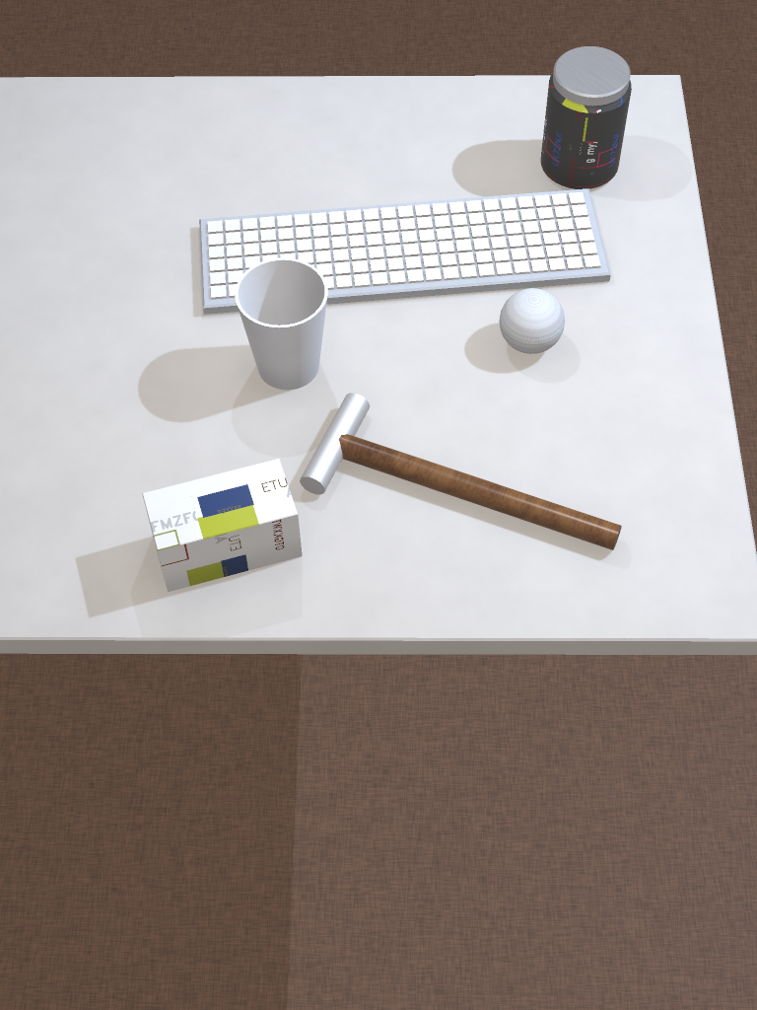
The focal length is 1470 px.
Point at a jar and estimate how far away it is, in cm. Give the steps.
Location: (585, 117)
Endpoints: (573, 188), (596, 46)
Size in pixels = √((596 - 573)² + (188 - 46)²) = 144 px
Real size ≈ 15.3 cm
Distance = focal length × real size / size in pixels = 1470 × 15.3 / 144 = 156.2 cm
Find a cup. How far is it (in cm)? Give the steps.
Location: (283, 304)
Endpoints: (270, 260), (310, 382)
Size in pixels = √((310 - 270)² + (382 - 260)²) = 128 px
Real size ≈ 13.0 cm
Distance = focal length × real size / size in pixels = 1470 × 13.0 / 128 = 149.3 cm
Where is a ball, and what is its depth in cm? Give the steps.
Location: (531, 321)
Endpoints: (532, 288), (532, 353)
Size in pixels = 353 - 288 = 65 px
Real size ≈ 6.5 cm
Distance = focal length × real size / size in pixels = 1470 × 6.5 / 65 = 147.0 cm
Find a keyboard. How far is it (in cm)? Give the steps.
Location: (414, 247)
Endpoints: (201, 266), (599, 234)
Size in pixels = √((599 - 201)² + (266 - 234)²) = 399 px
Real size ≈ 43.1 cm
Distance = focal length × real size / size in pixels = 1470 × 43.1 / 399 = 158.8 cm
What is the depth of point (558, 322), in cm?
147.7
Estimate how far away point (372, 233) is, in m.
1.596
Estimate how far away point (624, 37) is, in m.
3.044
